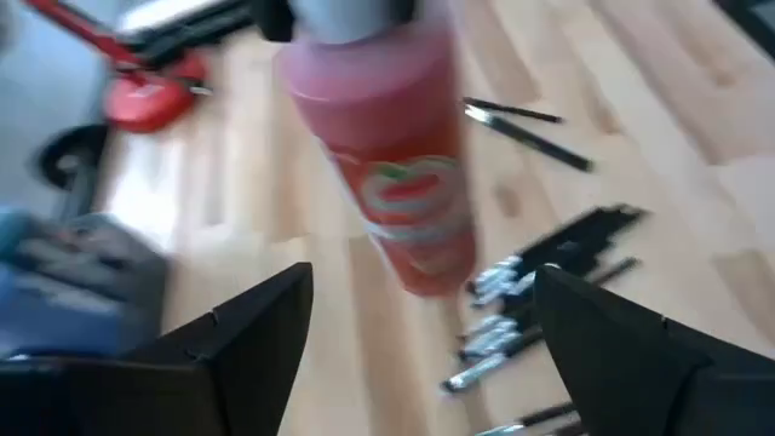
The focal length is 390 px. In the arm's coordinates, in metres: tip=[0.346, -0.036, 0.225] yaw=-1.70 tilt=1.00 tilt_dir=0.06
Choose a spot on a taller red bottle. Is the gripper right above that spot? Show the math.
Taller red bottle: pixel (367, 62)
Where the gripper would land: (487, 417)
Offset right in the image ≈ -0.003 m
Offset up in the image ≈ 0.036 m
Image right, in the arm's axes = (cos(yaw), sin(yaw)) = (cos(-1.70), sin(-1.70)) = (-0.129, -0.992)
Image up, in the arm's axes = (-sin(yaw), cos(yaw)) = (0.992, -0.129)
Move = offset right * image right + offset up * image up = -0.003 * (-0.129, -0.992) + 0.036 * (0.992, -0.129) = (0.036, -0.002) m
Goal = tip + move = (0.346, -0.036) + (0.036, -0.002) = (0.382, -0.038) m
Length of the move = sqrt(0.036^2 + (-0.002)^2) = 0.036 m
Lined up (within 0.02 m)? 0.036 >= 0.02, so no
